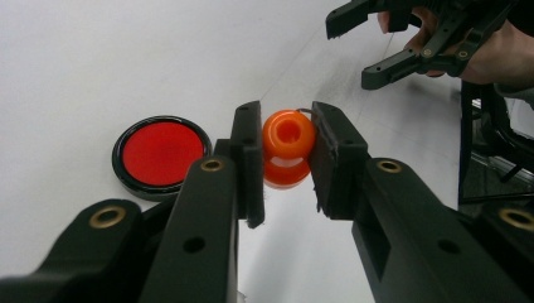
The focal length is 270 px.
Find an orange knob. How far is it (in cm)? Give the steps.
Location: (287, 128)
Edges: (288, 110), (288, 187)
Apparent size = 187 - 110 = 77 px
Real size ≈ 3.0 cm
Depth = focal length * real size / apparent size = 270 * 3.0 / 77 = 10.5 cm
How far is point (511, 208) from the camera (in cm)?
6.3
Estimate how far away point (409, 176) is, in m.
0.073
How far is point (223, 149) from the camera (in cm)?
9.2
